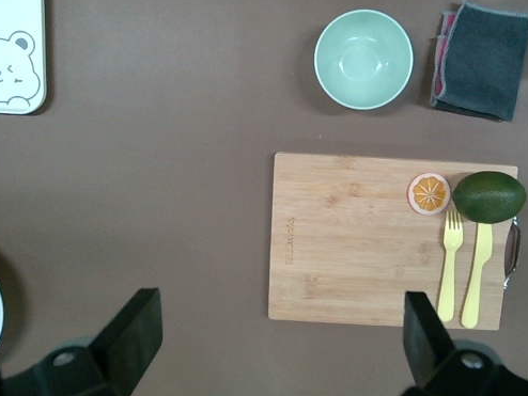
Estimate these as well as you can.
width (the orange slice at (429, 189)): 2.2 in
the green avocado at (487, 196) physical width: 3.4 in
